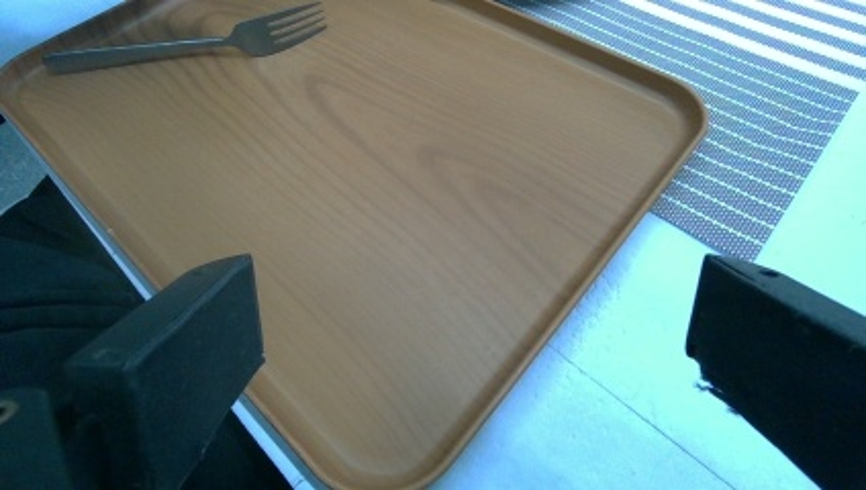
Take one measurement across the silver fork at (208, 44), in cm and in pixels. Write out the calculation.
Real span ≈ 17.9 cm
Edges: (62, 73), (321, 22)
Span in the image = √((321 − 62)² + (73 − 22)²) = 264 px
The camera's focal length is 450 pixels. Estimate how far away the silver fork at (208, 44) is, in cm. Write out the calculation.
Depth = focal length × real span ÷ span in the image = 450 × 17.9 ÷ 264 = 30.5 cm
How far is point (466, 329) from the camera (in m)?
0.189
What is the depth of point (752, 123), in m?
0.246
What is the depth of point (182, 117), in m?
0.271
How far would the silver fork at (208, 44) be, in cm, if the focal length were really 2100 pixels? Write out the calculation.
Depth = focal length × real span ÷ span in the image = 2100 × 17.9 ÷ 264 = 142.4 cm
